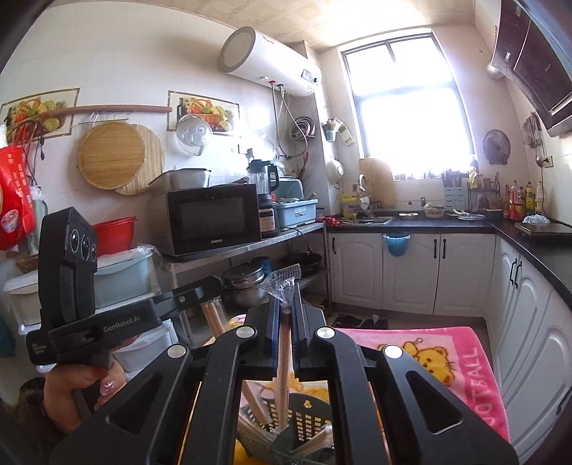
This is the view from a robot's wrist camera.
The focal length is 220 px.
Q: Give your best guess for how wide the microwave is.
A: 260 mm
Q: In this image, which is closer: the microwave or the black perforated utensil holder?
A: the black perforated utensil holder
